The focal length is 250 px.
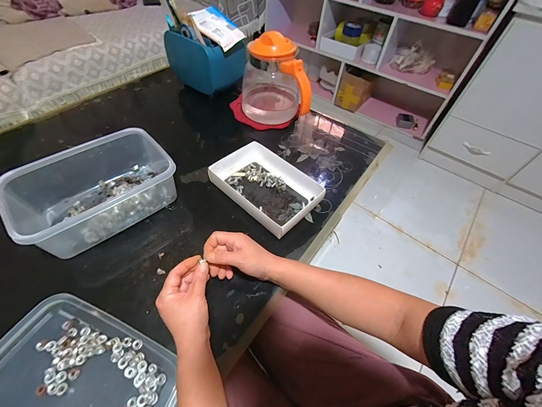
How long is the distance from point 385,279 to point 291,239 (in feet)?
2.041

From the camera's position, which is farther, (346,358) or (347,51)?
(347,51)

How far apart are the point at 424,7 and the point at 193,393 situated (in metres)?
1.708

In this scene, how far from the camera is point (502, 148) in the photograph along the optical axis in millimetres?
1150

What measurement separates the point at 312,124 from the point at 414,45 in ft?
3.839

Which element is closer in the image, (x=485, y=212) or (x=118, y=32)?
(x=118, y=32)

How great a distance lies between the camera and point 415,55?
1399 mm

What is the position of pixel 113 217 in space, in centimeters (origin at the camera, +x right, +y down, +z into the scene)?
(-27.0, 2.4, 42.6)

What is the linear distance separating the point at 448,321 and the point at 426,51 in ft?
5.299

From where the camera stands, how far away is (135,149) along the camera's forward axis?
51.9cm

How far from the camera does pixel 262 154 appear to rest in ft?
1.843

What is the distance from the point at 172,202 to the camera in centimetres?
49.4

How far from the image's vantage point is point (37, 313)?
0.350 m

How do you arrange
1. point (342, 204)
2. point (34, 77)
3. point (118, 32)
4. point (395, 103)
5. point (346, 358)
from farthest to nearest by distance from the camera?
point (395, 103) → point (118, 32) → point (34, 77) → point (342, 204) → point (346, 358)

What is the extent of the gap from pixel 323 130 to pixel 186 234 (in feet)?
1.502

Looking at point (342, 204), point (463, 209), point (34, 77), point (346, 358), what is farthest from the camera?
point (463, 209)

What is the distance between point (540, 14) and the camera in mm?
1011

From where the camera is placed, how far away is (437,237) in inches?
42.11

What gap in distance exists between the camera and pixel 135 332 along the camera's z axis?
34.7cm

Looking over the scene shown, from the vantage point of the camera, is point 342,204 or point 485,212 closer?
point 342,204

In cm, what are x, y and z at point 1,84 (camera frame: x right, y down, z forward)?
(-91.3, -40.2, 83.9)

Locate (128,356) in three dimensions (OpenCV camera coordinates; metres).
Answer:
(-0.187, 0.200, 0.325)

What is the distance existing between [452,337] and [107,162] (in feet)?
2.136
